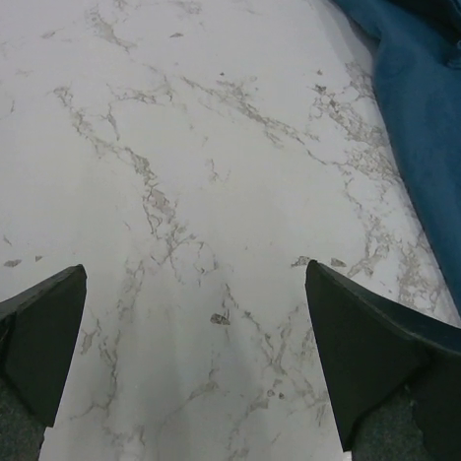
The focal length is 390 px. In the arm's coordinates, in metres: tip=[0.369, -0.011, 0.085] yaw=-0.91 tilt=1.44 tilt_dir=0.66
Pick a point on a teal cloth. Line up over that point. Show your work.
Teal cloth: at (441, 57)
Spot straight below the gripper: (196, 331)
Offset right in the picture ≈ 0.196 m
Offset up in the picture ≈ 0.212 m
Picture right, in the arm's axes = (cos(yaw), sin(yaw)) = (cos(-0.91), sin(-0.91)) = (0.614, -0.790)
Picture up, in the arm's axes = (-sin(yaw), cos(yaw)) = (0.790, 0.614)
Move = offset right × picture right + offset up × picture up = 0.196 × (0.614, -0.790) + 0.212 × (0.790, 0.614) = (0.288, -0.025) m
New position = tip + move = (0.369, -0.011) + (0.288, -0.025) = (0.657, -0.036) m
Length of the move = √(0.288² + (-0.025)²) = 0.289 m
Lined up before the move (within 0.02 m)? 0.289 ≥ 0.02, so no
